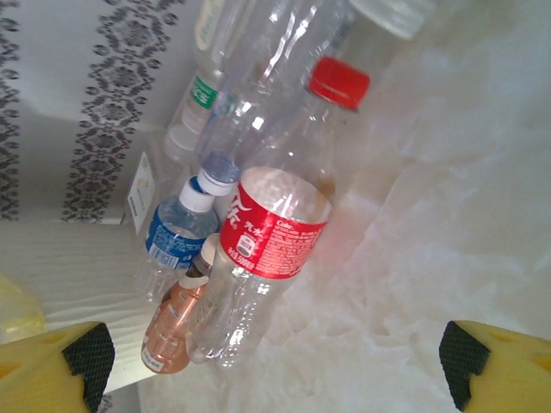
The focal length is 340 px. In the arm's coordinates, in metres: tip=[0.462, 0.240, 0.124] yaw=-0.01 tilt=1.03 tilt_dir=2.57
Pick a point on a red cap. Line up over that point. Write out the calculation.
Red cap: at (337, 82)
Going straight down, the gripper lands at: (468, 287)
Offset right in the picture ≈ -0.043 m
Offset up in the picture ≈ 0.101 m
Picture right, in the arm's axes = (cos(yaw), sin(yaw)) = (cos(-0.01), sin(-0.01)) = (1.000, -0.010)
Picture up, in the arm's axes = (-sin(yaw), cos(yaw)) = (0.010, 1.000)
Move = offset right × picture right + offset up × picture up = -0.043 × (1.000, -0.010) + 0.101 × (0.010, 1.000) = (-0.042, 0.101) m
Target = tip + move = (0.462, 0.240) + (-0.042, 0.101) = (0.420, 0.341) m
Distance to move = √((-0.042)² + 0.101²) = 0.109 m
Lined up to begin with (within 0.02 m)? 0.109 ≥ 0.02, so no
